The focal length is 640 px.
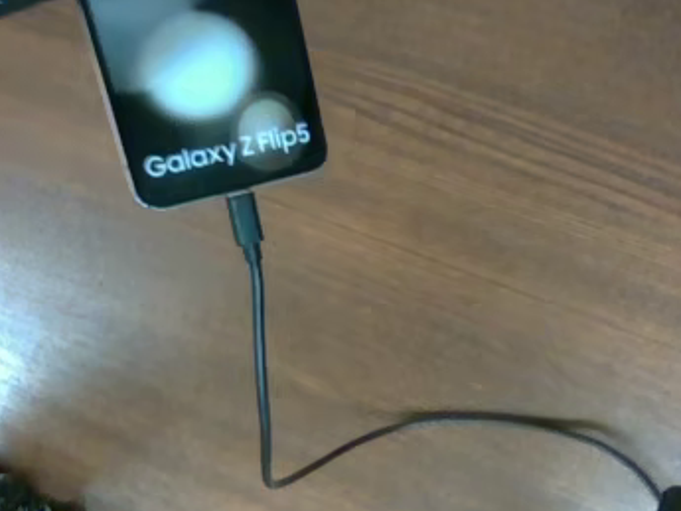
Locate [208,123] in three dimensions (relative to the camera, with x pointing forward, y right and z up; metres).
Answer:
(0.218, -0.044, 0.044)

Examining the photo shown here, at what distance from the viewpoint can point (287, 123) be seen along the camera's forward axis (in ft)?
0.741

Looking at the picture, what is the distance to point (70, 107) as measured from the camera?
0.459 metres

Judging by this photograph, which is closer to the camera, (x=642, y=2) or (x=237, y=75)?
(x=237, y=75)

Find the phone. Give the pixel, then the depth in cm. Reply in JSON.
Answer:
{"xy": [204, 62], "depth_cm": 21.4}

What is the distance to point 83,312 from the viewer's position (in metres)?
0.447

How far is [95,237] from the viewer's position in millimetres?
448

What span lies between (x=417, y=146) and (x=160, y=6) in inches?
9.06

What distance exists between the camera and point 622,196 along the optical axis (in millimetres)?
385

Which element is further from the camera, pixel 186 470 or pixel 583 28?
pixel 186 470

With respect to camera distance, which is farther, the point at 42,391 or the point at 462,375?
the point at 42,391

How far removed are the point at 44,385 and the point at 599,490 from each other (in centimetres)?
37.4

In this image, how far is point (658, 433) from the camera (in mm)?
373

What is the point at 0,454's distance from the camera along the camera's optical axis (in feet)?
1.486

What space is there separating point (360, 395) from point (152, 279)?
0.530 feet

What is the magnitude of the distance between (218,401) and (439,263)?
0.172 meters

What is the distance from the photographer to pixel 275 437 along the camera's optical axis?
41.6cm

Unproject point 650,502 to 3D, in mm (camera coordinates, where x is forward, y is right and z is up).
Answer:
(372, 185, -147)
